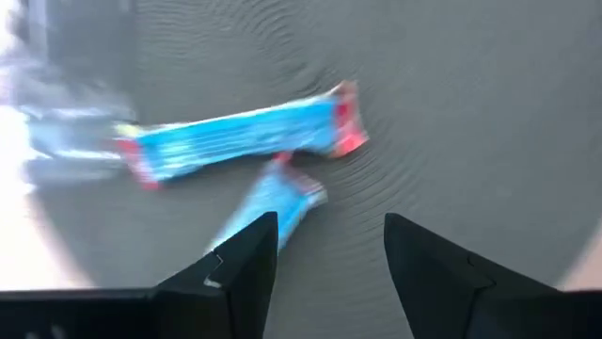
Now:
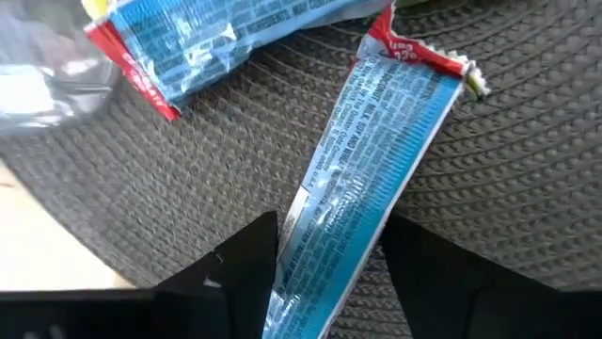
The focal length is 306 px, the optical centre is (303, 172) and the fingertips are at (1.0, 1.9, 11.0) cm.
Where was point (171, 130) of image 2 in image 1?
[150, 195]
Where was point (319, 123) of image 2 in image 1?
[234, 205]
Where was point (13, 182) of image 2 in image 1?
[43, 215]
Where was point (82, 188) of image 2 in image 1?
[87, 224]
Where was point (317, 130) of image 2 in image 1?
[232, 210]
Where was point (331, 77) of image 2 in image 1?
[242, 185]
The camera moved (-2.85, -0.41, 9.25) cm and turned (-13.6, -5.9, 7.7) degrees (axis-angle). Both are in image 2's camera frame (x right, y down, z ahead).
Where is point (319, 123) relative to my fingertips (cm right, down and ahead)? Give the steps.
Match in image 1: (234, 205)
Lens distortion: small
Without the rotation = (234, 205) rotated by (13.6, 5.9, -7.7) degrees = (267, 139)
Shift in x = 267 − 319 = -52 px
Pixels from centre = 267 − 303 = -36 px
Depth = (focal length × move right − pixels from centre × move ahead) ÷ shift = (306 × (-2.85) − (-36) × 9.25) ÷ (-52) = (-872.1 − (-333)) ÷ (-52) = -539.1 ÷ (-52) = 10.4 cm
Right of the camera = (x − centre x) × depth ÷ focal length = (319 − 303) × 10.4 ÷ 306 = 0.5 cm
Down from the camera = (y − centre y) × depth ÷ focal length = (123 − 172) × 10.4 ÷ 306 = -1.7 cm
From the fingertips = (right, down, depth) − fingertips = (0.5, -1.7, 10.4) − (1.0, 1.9, 11.0) = (-0.5, -3.6, -0.6) cm
Between the fingers? no
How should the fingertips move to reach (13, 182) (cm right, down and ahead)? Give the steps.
Match in image 1: (43, 215)
Lens distortion: small
Without the rotation = (43, 215) rotated by (13.6, 5.9, -7.7) degrees = (99, 171)
Shift in x = 99 − 13 = 86 px
Pixels from centre = 99 − 303 = -204 px
Depth = (focal length × move right − pixels from centre × move ahead) ÷ shift = (306 × (-2.85) − (-204) × 9.25) ÷ 86 = (-872.1 − (-1887)) ÷ 86 = 1014.9 ÷ 86 = 11.8 cm
Right of the camera ≈ -11.4 cm
Down from the camera ≈ 0.4 cm
From the fingertips = (right, down, depth) − fingertips = (-11.4, 0.4, 11.8) − (1.0, 1.9, 11.0) = (-12.4, -1.5, 0.8) cm
Between the fingers? no
